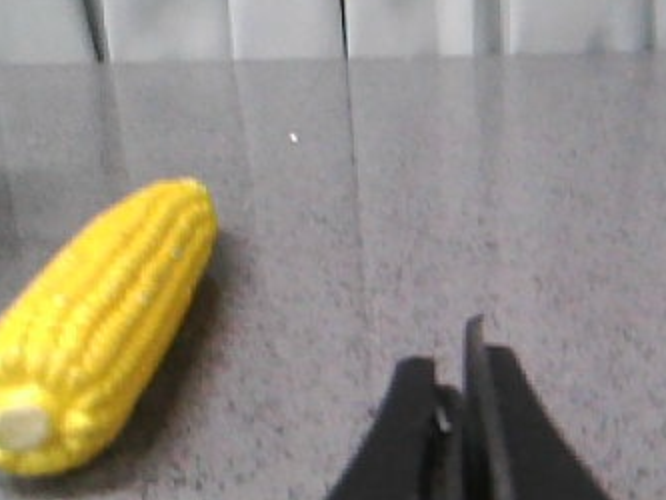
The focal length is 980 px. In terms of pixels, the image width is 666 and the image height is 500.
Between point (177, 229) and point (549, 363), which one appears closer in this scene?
point (549, 363)

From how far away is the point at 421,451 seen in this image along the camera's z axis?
0.09m

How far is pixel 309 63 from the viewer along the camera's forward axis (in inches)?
30.21

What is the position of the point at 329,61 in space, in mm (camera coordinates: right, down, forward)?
(-4, -149, 770)

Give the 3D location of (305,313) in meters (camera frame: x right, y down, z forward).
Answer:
(-0.011, 0.025, 0.396)

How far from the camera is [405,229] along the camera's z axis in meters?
0.46

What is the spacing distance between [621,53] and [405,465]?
71.1cm

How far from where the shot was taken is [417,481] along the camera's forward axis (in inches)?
3.40

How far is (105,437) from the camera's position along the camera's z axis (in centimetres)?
30.4

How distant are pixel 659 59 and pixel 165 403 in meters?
0.52

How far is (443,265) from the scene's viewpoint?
16.73 inches

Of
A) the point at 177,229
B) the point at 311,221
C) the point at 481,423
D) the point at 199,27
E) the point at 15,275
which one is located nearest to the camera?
the point at 481,423

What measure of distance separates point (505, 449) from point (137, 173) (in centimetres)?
49.1

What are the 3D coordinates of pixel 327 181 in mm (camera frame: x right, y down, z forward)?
(-3, -37, 530)

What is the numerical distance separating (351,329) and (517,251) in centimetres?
9.4

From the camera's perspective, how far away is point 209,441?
12.76 inches

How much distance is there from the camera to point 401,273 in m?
0.42

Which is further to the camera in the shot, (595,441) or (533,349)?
(533,349)

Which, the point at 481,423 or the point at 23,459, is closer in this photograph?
the point at 481,423

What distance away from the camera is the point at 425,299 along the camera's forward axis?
0.40 meters

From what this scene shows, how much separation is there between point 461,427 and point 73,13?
753 mm

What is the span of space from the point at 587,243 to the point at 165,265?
189 millimetres

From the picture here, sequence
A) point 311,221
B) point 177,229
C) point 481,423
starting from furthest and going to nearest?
point 311,221 → point 177,229 → point 481,423
